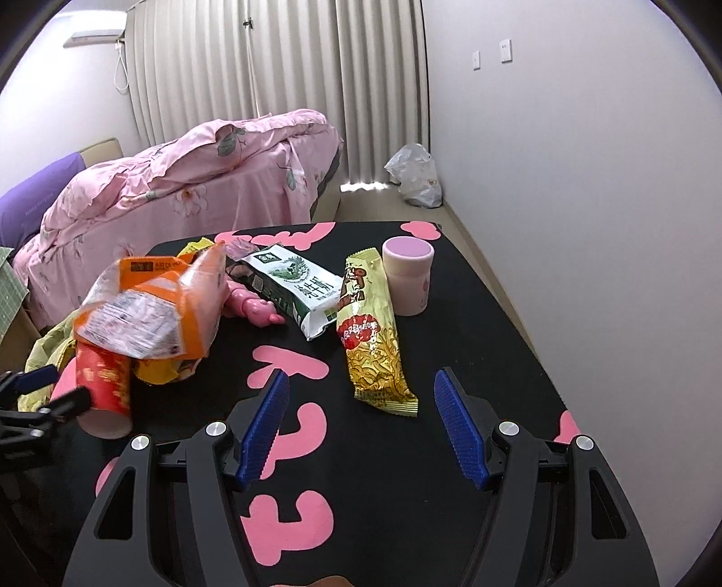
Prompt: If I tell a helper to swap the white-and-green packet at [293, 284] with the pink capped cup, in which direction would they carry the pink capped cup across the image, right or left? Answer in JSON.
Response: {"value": "left"}

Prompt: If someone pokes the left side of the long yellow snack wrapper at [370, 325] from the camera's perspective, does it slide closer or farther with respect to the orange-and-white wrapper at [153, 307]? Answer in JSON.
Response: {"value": "farther"}

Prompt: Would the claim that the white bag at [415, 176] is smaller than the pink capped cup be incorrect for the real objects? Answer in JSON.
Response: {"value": "yes"}

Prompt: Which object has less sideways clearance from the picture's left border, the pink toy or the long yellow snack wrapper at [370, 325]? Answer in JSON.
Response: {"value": "the pink toy"}

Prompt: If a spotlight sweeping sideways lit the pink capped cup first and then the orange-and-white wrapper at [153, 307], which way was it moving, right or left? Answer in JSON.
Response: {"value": "left"}

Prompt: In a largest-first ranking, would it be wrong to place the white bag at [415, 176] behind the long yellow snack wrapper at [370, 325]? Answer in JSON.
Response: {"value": "yes"}

